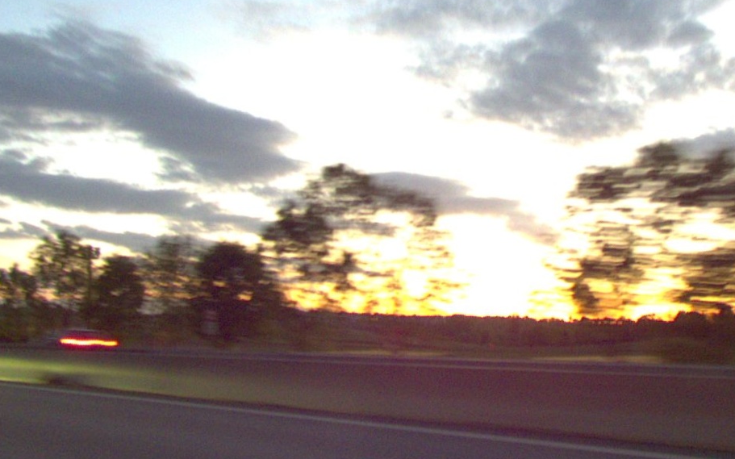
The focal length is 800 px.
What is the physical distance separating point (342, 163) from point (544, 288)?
14.0m

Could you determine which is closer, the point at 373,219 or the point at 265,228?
the point at 373,219

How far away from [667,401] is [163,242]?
5263 centimetres

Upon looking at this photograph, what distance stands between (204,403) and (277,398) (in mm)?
1835

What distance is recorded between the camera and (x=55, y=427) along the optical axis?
460 inches

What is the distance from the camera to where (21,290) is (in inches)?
3058

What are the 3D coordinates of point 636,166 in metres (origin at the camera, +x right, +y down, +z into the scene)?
(11.55, -2.62, 34.39)

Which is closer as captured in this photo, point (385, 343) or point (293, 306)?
point (385, 343)

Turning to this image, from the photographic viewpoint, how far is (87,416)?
1321 cm

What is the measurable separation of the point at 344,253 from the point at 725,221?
22.9 meters

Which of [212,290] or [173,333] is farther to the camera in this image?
[173,333]

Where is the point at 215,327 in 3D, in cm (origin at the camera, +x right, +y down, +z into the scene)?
(-928, 588, 4967)

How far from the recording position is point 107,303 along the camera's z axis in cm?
6318

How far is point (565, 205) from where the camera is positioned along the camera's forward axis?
38.0 meters

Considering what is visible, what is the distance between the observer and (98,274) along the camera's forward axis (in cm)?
7091

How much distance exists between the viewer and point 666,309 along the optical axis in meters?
34.4

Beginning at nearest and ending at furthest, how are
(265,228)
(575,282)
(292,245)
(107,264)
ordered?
1. (575,282)
2. (292,245)
3. (265,228)
4. (107,264)

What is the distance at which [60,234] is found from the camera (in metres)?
69.3

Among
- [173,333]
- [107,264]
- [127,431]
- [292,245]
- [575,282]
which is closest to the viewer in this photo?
[127,431]

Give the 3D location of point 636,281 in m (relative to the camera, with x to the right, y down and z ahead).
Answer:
(11.47, 2.14, 33.64)

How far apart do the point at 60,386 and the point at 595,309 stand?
22720mm

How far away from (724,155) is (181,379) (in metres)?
23.3

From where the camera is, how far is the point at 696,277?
30568mm
